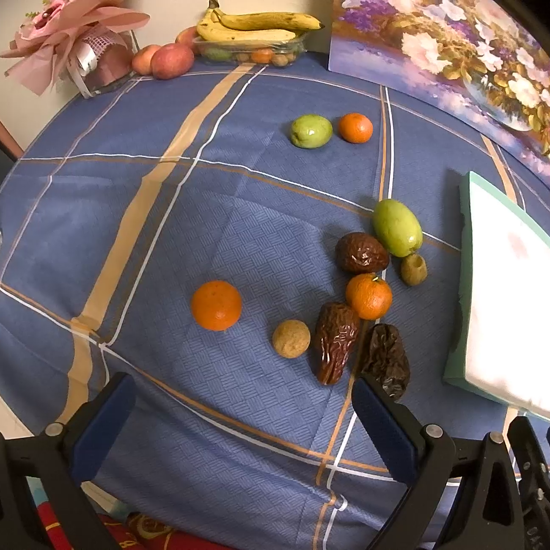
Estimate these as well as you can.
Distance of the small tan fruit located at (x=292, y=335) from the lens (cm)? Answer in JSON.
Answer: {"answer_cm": 16.9}
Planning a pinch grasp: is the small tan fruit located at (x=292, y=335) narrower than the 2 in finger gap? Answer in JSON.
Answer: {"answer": true}
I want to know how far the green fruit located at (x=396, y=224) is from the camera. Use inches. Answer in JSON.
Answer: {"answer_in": 6.7}
